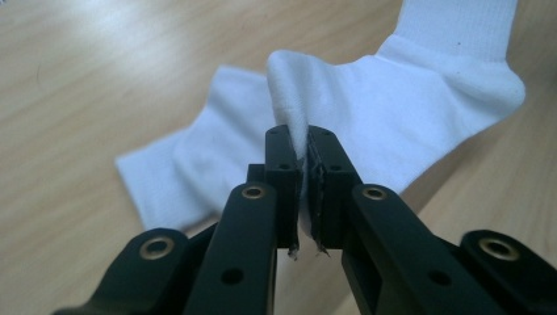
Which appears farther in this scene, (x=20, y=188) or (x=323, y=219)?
(x=20, y=188)

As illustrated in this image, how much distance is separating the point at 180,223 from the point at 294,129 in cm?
10.3

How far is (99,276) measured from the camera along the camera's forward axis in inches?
6.53

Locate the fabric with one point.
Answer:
(396,110)

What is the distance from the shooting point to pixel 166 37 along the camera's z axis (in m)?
0.266

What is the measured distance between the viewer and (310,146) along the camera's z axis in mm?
103

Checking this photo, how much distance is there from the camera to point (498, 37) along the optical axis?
0.579 ft

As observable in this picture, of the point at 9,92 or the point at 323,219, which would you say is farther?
the point at 9,92

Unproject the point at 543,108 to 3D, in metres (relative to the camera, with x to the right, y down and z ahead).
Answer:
(0.208, -0.039, 0.222)

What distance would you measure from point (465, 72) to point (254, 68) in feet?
0.508

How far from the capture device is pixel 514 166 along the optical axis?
0.651 ft

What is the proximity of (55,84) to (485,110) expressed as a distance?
1.051 ft

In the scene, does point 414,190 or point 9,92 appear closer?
point 414,190

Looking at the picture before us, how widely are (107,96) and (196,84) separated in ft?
0.239

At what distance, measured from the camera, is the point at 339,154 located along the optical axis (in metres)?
0.091

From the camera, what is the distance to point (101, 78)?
0.242 metres

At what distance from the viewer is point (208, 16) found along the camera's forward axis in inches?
11.04

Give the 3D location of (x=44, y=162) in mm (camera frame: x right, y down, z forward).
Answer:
(-168, 3, 203)
